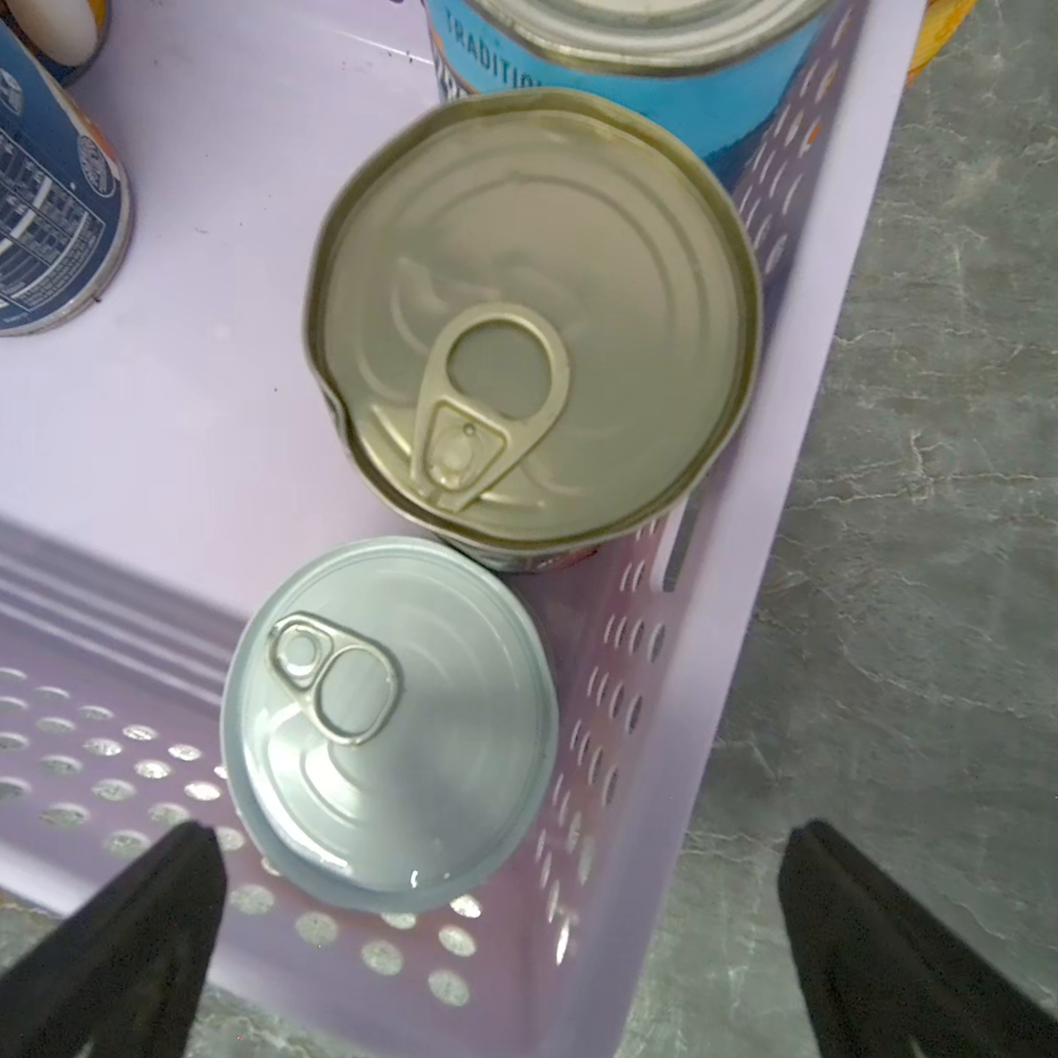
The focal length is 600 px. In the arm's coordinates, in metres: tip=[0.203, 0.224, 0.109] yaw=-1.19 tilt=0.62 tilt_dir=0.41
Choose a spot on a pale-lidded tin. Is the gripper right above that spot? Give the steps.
Pale-lidded tin: pixel (535, 317)
Where the gripper would land: (500, 807)
Error right in the image ≈ 0.005 m
Error up in the image ≈ 0.081 m
Image right, in the arm's axes = (cos(yaw), sin(yaw)) = (cos(-1.19), sin(-1.19)) = (0.372, -0.928)
Image up, in the arm's axes = (-sin(yaw), cos(yaw)) = (0.928, 0.372)
Move = error right * image right + error up * image up = 0.005 * (0.372, -0.928) + 0.081 * (0.928, 0.372) = (0.077, 0.025) m
Goal = tip + move = (0.203, 0.224) + (0.077, 0.025) = (0.280, 0.249) m
Length of the move = sqrt(0.077^2 + 0.025^2) = 0.081 m
Lined up (within 0.02 m)? 0.081 >= 0.02, so no
